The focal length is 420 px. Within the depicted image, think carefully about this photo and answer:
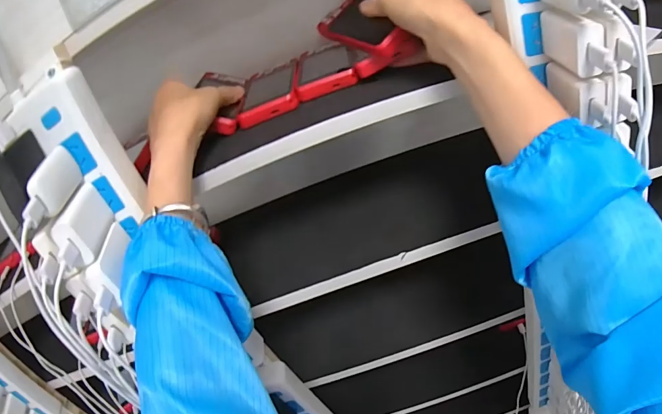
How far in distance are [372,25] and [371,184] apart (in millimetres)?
219

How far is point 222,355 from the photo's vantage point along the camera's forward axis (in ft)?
0.849

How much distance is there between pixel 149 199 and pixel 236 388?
152 mm

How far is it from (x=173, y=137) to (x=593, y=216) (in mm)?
301

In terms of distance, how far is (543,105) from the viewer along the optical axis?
230 mm

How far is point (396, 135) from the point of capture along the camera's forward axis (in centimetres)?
55.9

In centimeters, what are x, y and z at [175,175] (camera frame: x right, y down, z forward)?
(-11.9, -2.6, 29.9)

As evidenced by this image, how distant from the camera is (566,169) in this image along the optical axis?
0.661 feet

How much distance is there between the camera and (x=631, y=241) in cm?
18.6

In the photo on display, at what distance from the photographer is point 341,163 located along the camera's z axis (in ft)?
1.922

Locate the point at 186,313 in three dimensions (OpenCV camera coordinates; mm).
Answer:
(-97, 65, 254)

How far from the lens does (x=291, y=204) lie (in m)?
0.566

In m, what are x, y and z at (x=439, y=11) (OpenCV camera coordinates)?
(0.069, -0.141, 0.264)

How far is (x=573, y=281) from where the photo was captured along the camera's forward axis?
0.214m

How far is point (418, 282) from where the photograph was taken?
563 mm
